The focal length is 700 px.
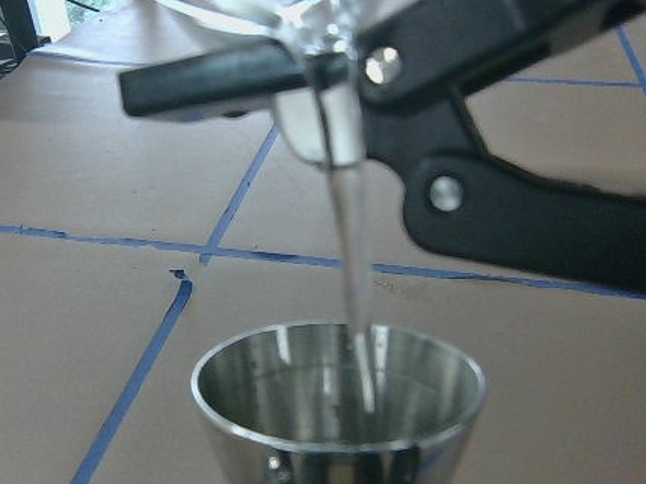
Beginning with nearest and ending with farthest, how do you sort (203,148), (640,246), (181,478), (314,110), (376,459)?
(640,246) → (314,110) → (376,459) → (181,478) → (203,148)

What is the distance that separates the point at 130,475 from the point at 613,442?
0.278 meters

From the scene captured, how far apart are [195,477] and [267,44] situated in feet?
1.049

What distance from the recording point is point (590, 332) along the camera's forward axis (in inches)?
19.36

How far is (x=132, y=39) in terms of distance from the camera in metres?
1.029

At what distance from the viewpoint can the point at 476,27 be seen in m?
0.111

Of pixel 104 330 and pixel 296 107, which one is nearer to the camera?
pixel 296 107

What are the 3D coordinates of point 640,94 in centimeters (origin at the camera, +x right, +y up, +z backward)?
(35.9, 16.8, -82.0)

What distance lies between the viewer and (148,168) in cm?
70.0

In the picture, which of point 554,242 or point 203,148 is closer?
point 554,242

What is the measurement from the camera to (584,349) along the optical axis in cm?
47.8

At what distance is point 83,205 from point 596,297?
0.443 meters

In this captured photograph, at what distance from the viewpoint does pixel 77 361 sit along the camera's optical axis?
1.552 feet

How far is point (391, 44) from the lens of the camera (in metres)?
0.118

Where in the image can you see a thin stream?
[352, 257]

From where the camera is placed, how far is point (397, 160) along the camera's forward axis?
0.123 meters

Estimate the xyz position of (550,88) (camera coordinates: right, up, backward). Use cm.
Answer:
(26.5, 18.0, -84.1)

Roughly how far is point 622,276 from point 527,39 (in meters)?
0.039

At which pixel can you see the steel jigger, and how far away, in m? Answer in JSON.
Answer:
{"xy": [338, 457], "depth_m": 0.151}
